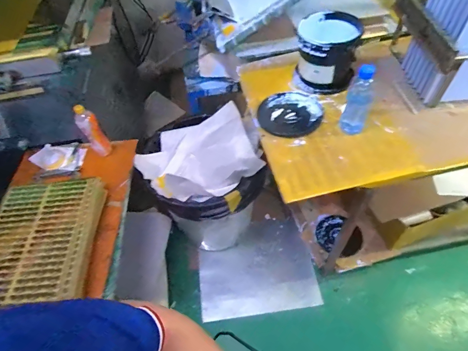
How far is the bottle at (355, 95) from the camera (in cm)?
86.0
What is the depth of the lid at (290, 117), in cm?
102.9
